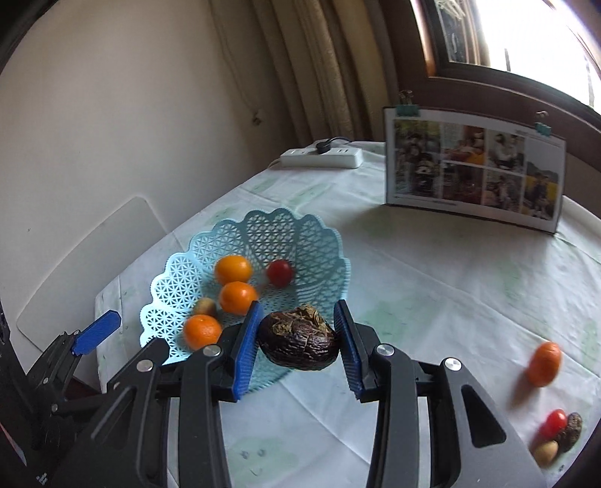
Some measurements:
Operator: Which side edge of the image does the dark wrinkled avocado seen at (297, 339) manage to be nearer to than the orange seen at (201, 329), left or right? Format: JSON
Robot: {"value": "right"}
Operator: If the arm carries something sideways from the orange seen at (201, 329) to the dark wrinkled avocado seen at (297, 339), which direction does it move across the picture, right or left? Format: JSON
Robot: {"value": "right"}
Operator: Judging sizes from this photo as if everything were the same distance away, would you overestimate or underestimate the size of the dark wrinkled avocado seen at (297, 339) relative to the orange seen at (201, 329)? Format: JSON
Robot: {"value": "overestimate"}
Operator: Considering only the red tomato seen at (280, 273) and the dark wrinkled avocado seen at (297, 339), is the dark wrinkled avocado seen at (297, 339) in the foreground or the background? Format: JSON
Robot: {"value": "the foreground"}
